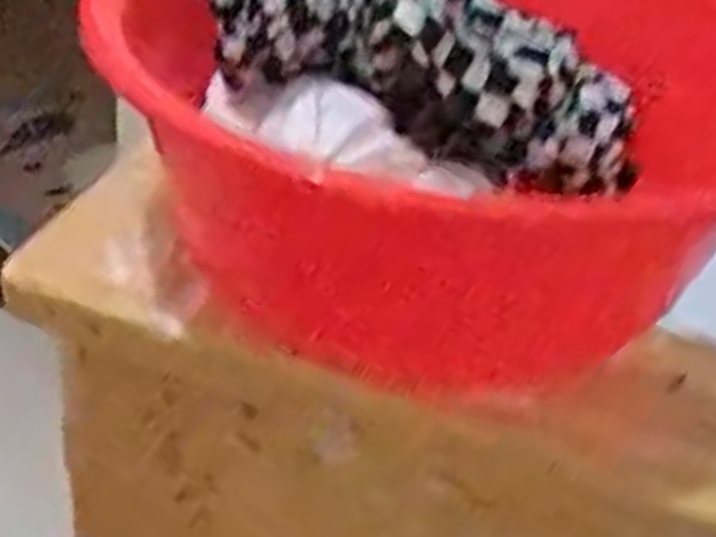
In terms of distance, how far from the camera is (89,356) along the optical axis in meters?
0.52

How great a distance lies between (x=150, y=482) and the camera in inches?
22.45

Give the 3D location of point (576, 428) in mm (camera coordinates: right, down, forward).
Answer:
(86, 64, 450)

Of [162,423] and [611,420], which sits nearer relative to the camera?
[611,420]

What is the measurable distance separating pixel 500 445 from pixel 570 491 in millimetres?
34

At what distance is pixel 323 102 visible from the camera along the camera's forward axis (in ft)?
1.71

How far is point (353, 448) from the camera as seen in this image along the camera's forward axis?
0.50 meters

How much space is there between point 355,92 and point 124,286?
142 millimetres

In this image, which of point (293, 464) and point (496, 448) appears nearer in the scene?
point (496, 448)

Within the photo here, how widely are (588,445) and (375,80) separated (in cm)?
19.6

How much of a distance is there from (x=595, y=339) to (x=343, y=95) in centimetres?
17.6

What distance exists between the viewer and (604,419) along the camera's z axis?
462 millimetres

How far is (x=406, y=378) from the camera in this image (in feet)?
1.53

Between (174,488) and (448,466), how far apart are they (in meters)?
0.16

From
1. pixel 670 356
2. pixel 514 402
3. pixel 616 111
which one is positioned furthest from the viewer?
pixel 616 111

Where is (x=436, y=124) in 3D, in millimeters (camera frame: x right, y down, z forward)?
(35, -67, 527)

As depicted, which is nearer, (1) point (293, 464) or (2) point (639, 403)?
(2) point (639, 403)

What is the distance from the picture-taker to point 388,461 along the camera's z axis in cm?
50.0

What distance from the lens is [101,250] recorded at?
1.703ft

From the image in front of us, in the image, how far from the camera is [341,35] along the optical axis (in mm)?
524

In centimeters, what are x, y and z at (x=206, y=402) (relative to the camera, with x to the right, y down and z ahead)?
(-7.2, 6.3, 51.8)

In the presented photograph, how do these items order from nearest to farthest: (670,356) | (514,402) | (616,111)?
(514,402)
(670,356)
(616,111)

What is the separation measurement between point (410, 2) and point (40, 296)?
21.5 centimetres
